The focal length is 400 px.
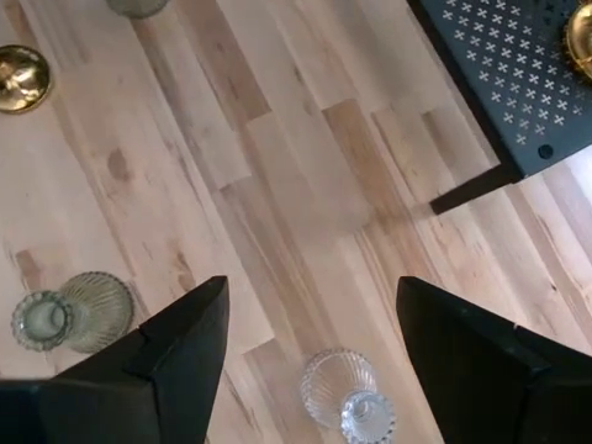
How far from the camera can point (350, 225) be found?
386 millimetres

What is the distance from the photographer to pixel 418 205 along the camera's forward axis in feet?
1.30

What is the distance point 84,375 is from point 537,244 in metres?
0.44

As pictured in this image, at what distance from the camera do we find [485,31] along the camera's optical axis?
0.27 metres

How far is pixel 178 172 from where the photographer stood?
1.227 ft

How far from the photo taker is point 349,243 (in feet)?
1.26

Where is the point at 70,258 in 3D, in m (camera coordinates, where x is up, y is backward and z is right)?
(-0.033, -0.351, -0.203)

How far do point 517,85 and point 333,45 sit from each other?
20.1 cm

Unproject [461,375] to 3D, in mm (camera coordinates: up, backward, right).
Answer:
(-29, -76, 31)

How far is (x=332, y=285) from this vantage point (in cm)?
37.5

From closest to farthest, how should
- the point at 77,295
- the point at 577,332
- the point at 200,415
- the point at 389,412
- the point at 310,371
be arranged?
the point at 200,415 < the point at 389,412 < the point at 77,295 < the point at 310,371 < the point at 577,332

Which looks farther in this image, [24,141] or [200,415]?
[24,141]

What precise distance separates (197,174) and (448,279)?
0.854ft

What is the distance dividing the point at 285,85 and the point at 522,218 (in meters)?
0.27

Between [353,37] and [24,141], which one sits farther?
[353,37]

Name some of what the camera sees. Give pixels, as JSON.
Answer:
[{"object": "clear glass candle", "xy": [343, 389]}]

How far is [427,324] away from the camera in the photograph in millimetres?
89

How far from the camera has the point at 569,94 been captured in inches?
10.79
